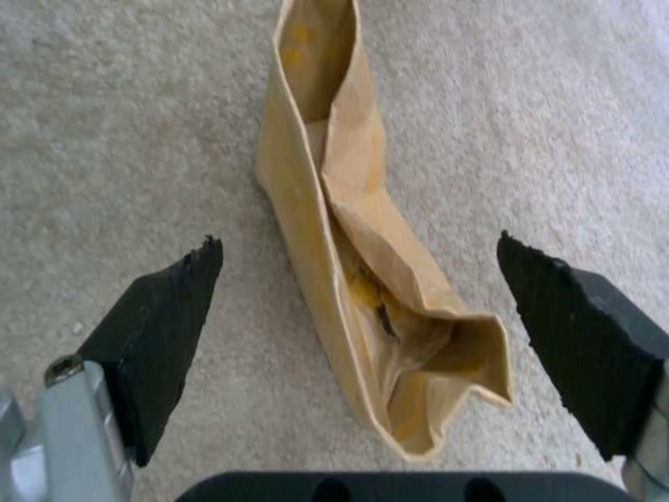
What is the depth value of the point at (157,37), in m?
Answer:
0.204 meters
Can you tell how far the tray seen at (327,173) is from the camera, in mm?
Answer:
190 millimeters
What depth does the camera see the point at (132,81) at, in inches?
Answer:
7.5 inches
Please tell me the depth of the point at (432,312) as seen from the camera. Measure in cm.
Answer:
16.7 centimeters
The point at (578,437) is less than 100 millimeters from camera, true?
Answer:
No
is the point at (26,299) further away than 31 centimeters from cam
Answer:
No
